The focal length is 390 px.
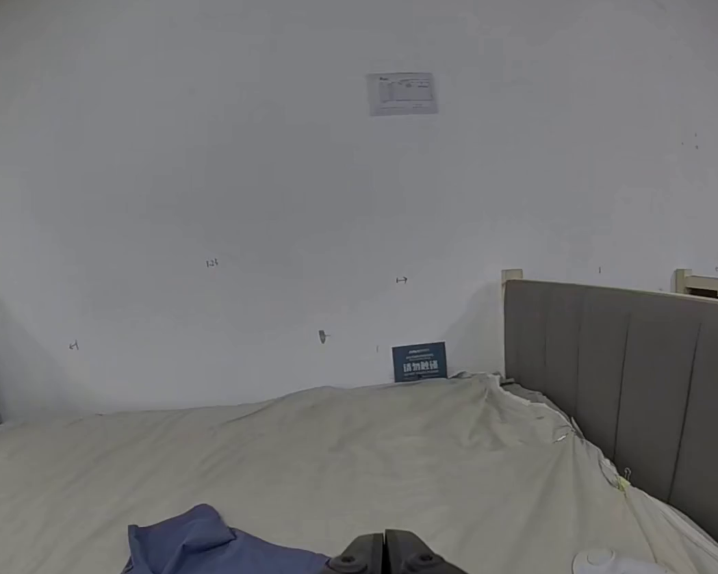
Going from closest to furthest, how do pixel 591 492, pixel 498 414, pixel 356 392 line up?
pixel 591 492 < pixel 498 414 < pixel 356 392

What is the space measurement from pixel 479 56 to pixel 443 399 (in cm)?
118.2

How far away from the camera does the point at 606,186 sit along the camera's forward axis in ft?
4.082

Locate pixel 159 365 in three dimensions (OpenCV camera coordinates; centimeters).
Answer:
(-70.6, 24.6, 124.0)

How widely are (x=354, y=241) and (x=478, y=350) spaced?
0.546 meters

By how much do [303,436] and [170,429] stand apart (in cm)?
43.5

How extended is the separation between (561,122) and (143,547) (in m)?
1.657

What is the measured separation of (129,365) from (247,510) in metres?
0.947

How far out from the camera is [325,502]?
21.88 inches

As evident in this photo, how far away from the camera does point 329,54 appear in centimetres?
121.8

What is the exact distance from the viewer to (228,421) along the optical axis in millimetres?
995

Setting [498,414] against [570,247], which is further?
[570,247]

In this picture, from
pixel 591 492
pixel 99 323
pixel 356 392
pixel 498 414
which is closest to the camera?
pixel 591 492

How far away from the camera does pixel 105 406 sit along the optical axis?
123.5cm

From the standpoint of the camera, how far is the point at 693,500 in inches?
12.63

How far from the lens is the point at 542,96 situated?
1.229 metres

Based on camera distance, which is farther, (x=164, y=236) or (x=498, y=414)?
(x=164, y=236)

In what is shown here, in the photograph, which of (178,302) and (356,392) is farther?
(178,302)

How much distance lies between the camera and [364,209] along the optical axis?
124.0 centimetres

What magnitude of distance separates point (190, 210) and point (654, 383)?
4.342 ft

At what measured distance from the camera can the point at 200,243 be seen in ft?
4.057

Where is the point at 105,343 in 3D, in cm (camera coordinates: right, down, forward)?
(-93.2, 16.2, 123.6)

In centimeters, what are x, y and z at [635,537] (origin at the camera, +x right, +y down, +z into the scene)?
(35.4, 30.3, 33.5)
